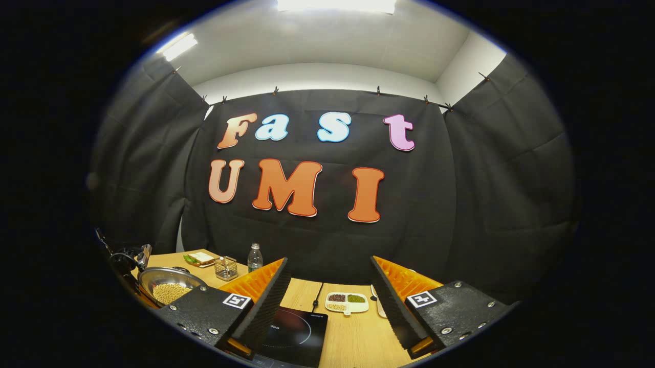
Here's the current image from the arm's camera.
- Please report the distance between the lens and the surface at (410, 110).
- ~0.866 m
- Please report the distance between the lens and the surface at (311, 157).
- ~0.785 m
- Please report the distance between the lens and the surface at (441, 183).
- ~0.731 m
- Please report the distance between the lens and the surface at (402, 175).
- ~0.750 m
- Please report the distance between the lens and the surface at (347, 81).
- ~2.027 m
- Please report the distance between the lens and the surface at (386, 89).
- ~2.058 m
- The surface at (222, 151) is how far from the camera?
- ~0.819 m
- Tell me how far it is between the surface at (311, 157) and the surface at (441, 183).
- ~0.711 m
